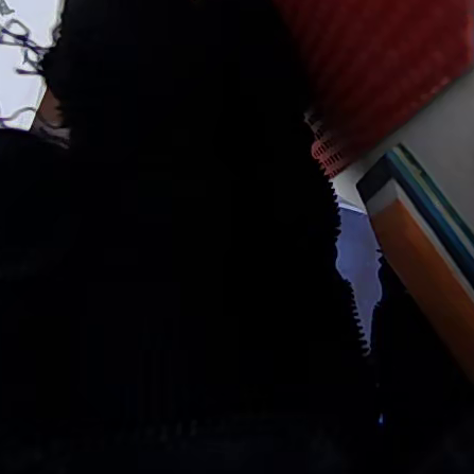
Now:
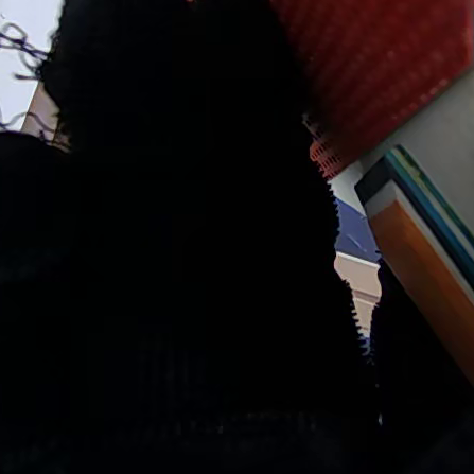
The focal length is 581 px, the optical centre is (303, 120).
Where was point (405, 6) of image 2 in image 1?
on the gripper
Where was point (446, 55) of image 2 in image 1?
on the gripper
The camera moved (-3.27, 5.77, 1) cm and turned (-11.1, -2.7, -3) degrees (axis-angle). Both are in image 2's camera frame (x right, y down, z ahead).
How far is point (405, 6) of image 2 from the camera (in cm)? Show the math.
Same point in image 1: it moves with the camera, so can't triangulate
Estimated depth ≈ 7.3 cm
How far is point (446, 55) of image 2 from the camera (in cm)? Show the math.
Same point in image 1: it moves with the camera, so can't triangulate
Estimated depth ≈ 7.2 cm
